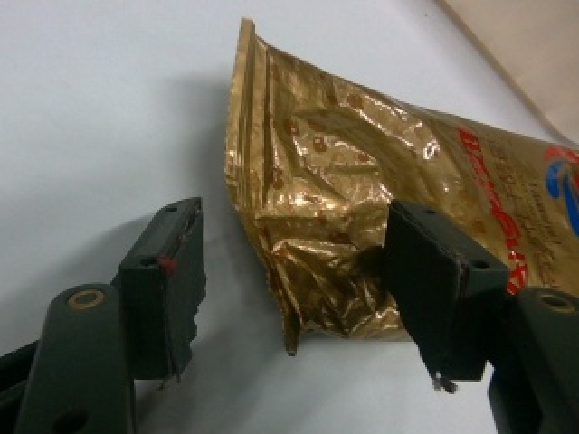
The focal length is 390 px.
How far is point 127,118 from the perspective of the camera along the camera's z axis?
0.122 meters

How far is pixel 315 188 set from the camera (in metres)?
0.109

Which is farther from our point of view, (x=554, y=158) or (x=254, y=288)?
(x=554, y=158)

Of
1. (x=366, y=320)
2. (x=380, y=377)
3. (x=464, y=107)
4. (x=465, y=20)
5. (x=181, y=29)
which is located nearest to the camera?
(x=366, y=320)

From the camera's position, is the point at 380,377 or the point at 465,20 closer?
the point at 380,377

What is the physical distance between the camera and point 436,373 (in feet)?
0.260

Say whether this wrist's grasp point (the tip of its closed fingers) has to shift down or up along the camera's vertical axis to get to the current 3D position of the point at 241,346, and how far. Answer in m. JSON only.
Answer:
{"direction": "down", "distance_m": 0.028}

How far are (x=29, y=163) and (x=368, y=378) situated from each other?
11.5 centimetres

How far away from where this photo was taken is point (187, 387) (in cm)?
9.7

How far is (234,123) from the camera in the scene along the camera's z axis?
106 mm

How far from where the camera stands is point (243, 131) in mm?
107

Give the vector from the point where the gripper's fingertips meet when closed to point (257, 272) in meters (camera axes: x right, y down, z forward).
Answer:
(-0.010, 0.009, 0.005)

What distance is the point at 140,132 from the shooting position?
122mm

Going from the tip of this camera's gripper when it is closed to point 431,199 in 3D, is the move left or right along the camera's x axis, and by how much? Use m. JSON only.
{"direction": "right", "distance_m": 0.040}

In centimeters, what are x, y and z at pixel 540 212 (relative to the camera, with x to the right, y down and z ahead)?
(9.0, -0.2, 14.8)

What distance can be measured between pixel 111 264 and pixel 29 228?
0.022 meters

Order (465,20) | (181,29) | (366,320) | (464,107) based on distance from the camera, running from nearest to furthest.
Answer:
(366,320)
(181,29)
(464,107)
(465,20)

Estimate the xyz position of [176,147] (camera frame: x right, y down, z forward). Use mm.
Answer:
(-37, -23, 125)

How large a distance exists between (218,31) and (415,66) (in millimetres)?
105

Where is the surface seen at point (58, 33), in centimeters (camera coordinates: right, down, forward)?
(-7.7, -6.2, 12.5)

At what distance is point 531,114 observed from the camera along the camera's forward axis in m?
0.231

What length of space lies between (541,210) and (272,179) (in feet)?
0.346

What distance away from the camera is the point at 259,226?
10.1 centimetres

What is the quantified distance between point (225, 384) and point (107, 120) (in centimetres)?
8.6

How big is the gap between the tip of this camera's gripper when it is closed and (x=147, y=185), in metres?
0.047

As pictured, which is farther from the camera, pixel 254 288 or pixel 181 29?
pixel 181 29

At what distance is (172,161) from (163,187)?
10 millimetres
